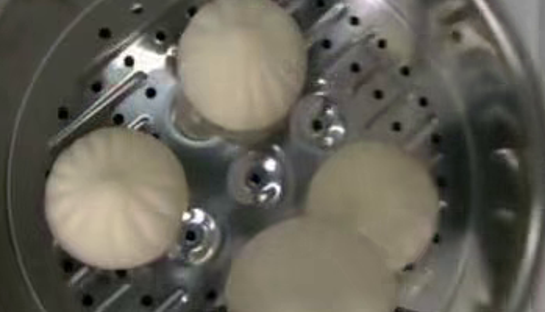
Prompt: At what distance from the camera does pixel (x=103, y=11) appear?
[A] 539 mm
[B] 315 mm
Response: B

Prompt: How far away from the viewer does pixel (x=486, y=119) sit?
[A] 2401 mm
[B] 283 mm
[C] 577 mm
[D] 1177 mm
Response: B

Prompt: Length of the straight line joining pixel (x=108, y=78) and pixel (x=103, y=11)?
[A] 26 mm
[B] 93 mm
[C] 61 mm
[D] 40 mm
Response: D

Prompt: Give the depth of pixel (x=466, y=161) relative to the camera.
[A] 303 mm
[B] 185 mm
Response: A

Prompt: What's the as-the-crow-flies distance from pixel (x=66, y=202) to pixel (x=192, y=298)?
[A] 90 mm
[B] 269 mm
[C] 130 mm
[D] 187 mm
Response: A

